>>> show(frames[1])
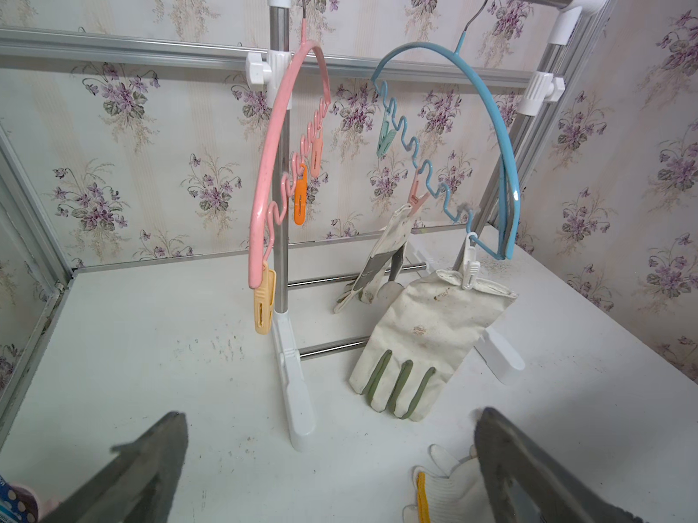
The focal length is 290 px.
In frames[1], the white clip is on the right.
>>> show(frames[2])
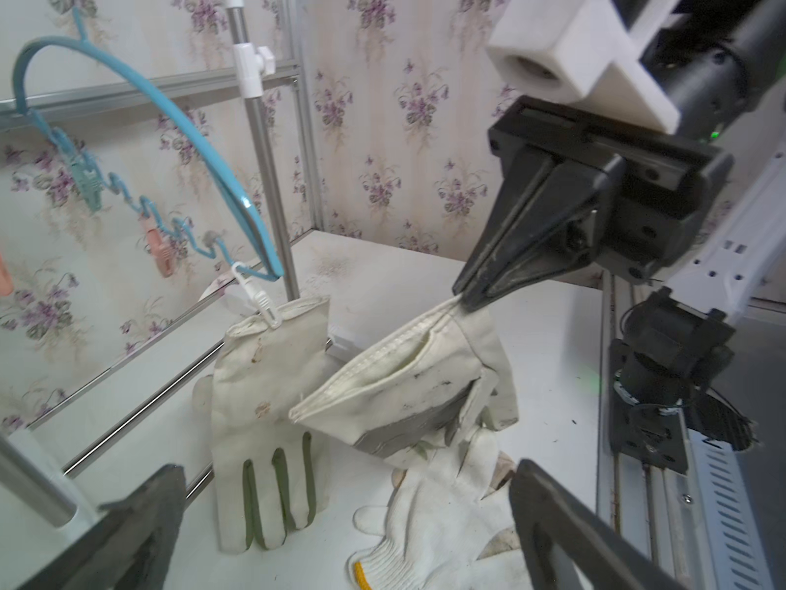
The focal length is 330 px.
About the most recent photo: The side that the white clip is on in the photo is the left.
